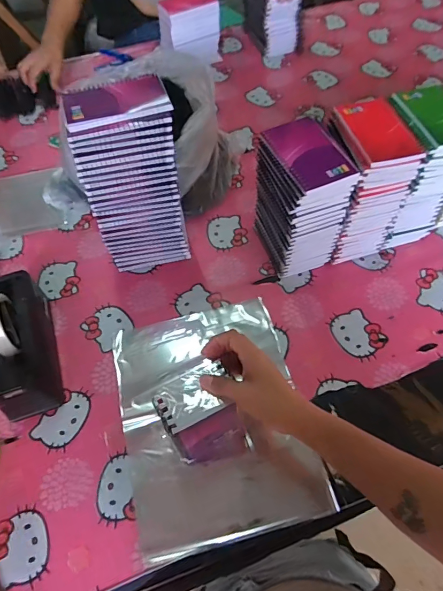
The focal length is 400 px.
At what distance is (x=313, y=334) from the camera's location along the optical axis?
0.65 metres

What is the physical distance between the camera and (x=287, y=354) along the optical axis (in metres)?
0.63

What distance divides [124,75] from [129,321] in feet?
1.74

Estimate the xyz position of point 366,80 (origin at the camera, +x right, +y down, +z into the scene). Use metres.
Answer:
(0.377, -0.562, 1.031)

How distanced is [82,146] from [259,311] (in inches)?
14.19

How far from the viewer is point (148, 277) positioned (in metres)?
0.72

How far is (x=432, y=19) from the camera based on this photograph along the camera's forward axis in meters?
1.16

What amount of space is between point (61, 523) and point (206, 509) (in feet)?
0.63

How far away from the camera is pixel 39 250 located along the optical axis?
2.513 ft

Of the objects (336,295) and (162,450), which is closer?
(162,450)

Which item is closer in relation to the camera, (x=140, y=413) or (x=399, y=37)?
(x=140, y=413)

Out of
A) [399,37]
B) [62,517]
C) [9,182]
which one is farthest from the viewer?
[399,37]

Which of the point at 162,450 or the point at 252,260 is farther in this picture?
the point at 252,260

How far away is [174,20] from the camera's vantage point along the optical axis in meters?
1.01

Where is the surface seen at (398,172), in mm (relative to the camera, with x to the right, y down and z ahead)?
(251, -174, 559)

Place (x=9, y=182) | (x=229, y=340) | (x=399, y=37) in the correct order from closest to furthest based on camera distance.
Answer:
(x=229, y=340), (x=9, y=182), (x=399, y=37)

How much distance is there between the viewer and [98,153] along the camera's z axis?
52.4 centimetres

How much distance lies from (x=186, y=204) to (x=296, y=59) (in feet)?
2.04

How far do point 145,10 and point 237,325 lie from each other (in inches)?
40.47

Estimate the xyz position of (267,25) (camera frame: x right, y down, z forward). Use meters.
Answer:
(0.120, -0.703, 1.030)

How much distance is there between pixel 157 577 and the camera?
19.19 inches

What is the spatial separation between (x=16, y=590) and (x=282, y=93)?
110.1cm

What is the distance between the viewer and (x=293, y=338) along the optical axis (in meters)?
0.65
